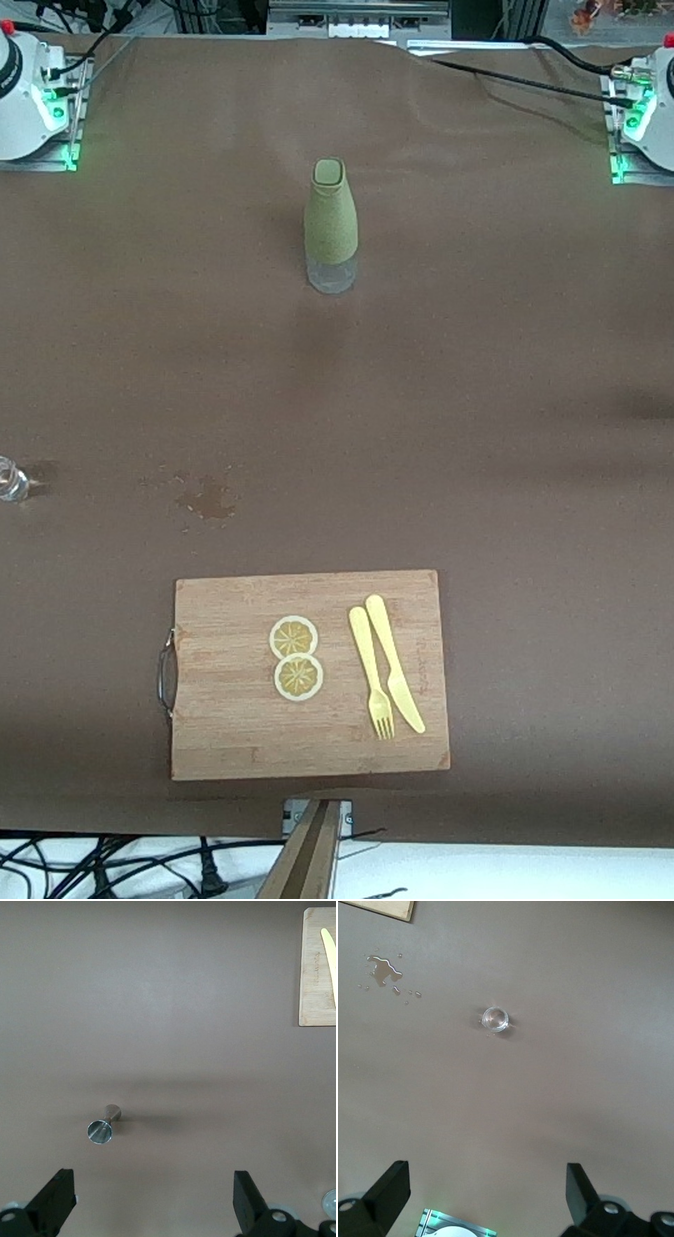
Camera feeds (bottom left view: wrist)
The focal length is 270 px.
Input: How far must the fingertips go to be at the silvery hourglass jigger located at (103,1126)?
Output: 381 millimeters.
